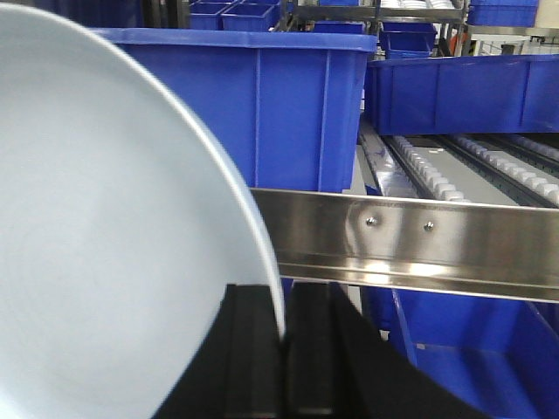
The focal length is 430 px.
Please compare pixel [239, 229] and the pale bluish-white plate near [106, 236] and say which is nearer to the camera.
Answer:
Pixel [239, 229].
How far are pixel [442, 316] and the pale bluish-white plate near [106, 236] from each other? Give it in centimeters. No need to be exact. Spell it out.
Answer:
One hundred twenty-eight centimetres.
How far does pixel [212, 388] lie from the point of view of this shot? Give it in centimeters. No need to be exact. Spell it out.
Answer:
Eight centimetres.
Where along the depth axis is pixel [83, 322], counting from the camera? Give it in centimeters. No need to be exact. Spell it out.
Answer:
Sixteen centimetres.
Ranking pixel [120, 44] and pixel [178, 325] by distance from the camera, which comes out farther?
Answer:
Pixel [120, 44].
